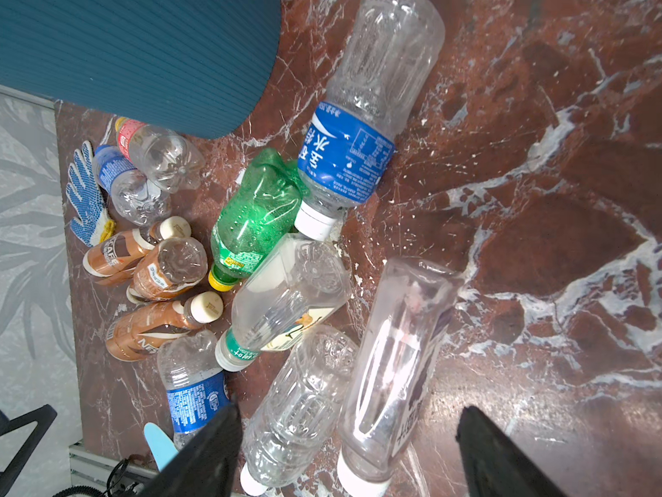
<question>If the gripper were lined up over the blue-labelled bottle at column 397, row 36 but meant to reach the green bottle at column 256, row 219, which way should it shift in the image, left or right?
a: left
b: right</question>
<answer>a</answer>
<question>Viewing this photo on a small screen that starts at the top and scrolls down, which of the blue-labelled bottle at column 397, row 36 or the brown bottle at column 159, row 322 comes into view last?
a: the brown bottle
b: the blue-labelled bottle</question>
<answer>a</answer>
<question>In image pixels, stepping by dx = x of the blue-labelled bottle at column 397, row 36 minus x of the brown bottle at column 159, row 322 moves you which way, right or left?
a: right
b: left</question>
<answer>a</answer>
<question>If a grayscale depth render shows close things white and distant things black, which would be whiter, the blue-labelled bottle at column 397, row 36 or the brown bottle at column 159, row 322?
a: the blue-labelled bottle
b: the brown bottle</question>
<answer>a</answer>
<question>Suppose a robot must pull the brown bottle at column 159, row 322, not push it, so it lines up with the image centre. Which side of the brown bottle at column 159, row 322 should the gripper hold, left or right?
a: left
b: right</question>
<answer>b</answer>
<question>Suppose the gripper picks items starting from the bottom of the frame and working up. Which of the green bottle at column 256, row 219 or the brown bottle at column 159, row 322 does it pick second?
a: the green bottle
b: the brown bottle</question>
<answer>a</answer>
